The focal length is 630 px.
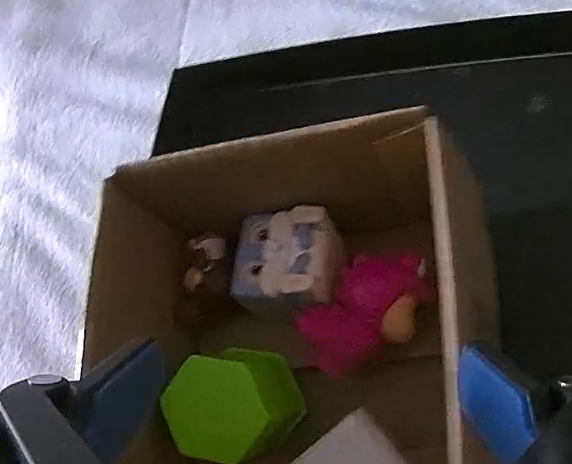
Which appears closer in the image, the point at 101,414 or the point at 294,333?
the point at 101,414

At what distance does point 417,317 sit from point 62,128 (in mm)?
306

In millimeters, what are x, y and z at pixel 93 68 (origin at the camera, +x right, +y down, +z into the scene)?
(-152, -126, 464)

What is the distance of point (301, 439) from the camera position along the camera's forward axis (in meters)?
0.28

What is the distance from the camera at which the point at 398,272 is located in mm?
261

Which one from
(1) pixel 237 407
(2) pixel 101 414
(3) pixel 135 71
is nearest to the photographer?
(2) pixel 101 414

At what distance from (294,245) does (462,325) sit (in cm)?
10.0

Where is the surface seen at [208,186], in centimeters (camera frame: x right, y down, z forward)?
(-3.4, -2.0, 27.2)

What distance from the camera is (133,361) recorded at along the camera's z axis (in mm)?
118

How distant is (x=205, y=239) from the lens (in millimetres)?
304

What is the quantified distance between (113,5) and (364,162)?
0.34 metres

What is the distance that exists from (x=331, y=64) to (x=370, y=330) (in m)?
0.16

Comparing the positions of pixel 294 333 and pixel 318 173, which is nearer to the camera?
pixel 318 173

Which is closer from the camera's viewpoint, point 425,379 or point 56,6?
point 425,379

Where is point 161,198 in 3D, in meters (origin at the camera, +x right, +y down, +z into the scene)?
(-0.056, -0.015, 0.280)

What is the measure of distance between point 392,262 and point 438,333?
0.04 meters

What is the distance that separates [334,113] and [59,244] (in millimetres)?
197

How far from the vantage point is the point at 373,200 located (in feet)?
0.89

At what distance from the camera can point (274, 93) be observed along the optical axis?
36.8 cm

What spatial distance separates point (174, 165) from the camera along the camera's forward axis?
258 mm

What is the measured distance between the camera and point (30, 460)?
0.07 m

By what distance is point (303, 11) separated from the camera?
15.87 inches

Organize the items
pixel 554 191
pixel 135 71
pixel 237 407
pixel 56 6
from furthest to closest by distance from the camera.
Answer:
pixel 56 6, pixel 135 71, pixel 554 191, pixel 237 407
